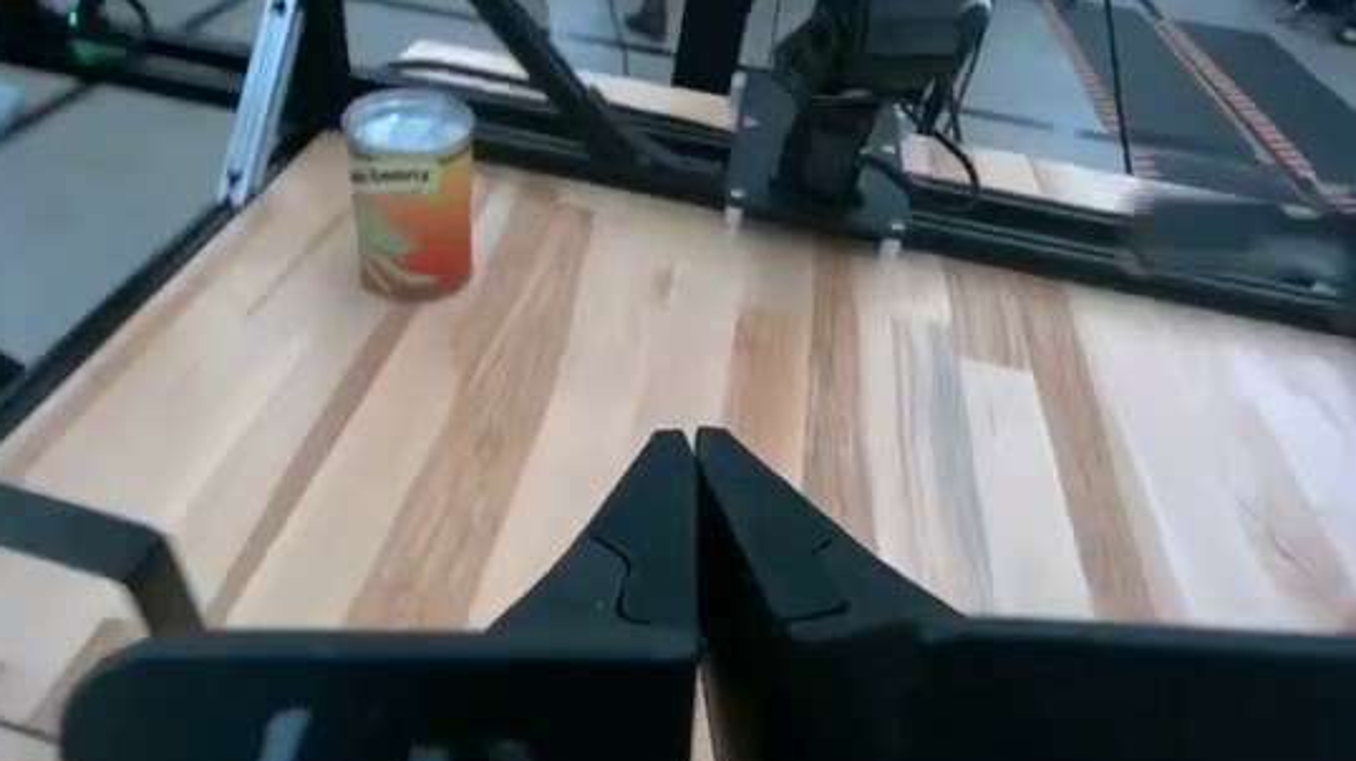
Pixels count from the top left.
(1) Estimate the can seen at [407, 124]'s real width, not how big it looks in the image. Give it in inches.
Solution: 2.4 inches.
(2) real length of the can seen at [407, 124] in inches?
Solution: 4.5 inches.
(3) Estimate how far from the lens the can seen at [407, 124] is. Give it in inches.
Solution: 16.8 inches.
